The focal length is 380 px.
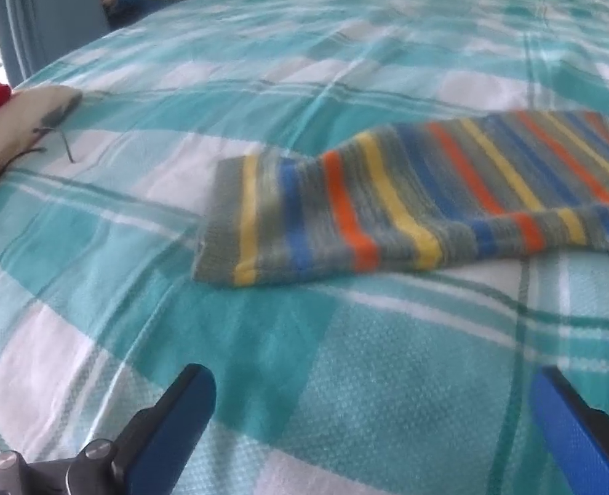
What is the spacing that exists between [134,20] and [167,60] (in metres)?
1.453

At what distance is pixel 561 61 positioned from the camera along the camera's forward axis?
311 mm

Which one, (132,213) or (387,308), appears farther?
(132,213)

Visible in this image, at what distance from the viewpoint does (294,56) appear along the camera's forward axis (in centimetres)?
38.0

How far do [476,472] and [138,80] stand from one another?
512 mm

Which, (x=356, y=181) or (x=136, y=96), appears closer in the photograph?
(x=356, y=181)

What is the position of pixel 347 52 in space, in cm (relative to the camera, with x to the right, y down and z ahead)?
(3.9, -21.1, 37.1)

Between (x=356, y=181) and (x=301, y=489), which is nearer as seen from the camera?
(x=301, y=489)

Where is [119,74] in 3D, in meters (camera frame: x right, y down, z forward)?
(-0.287, -0.254, 0.478)

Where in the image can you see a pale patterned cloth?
(24, 116)

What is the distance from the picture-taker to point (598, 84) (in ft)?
0.922

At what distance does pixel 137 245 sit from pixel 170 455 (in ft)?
0.479

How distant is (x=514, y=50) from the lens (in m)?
0.363

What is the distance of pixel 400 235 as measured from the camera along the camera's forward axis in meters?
0.173

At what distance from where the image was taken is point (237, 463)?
11.6cm

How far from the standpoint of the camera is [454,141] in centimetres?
21.8

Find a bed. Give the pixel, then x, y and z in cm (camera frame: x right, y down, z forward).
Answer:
(312,56), at (0.2, -20.4, 37.3)

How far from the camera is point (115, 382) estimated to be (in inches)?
5.68
